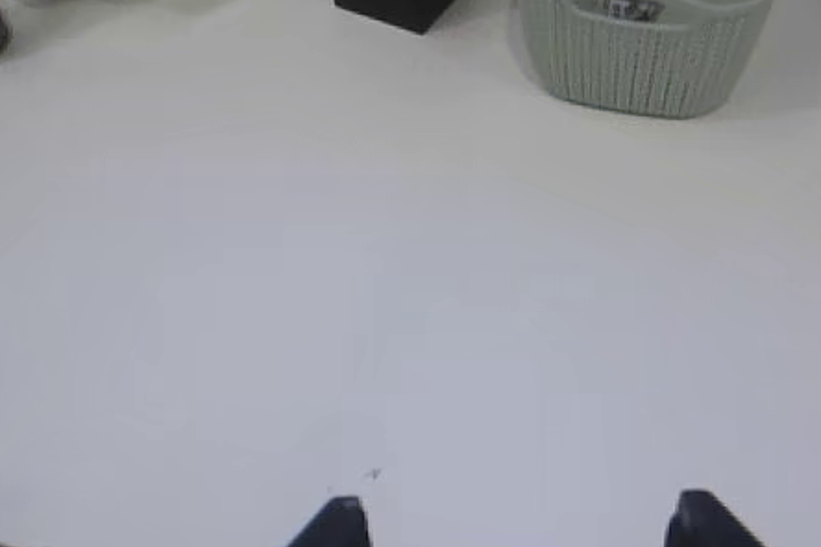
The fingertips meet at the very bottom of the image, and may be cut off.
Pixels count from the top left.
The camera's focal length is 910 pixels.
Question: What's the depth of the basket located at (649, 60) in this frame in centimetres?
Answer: around 51.7 cm

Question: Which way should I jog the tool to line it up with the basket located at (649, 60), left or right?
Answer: right

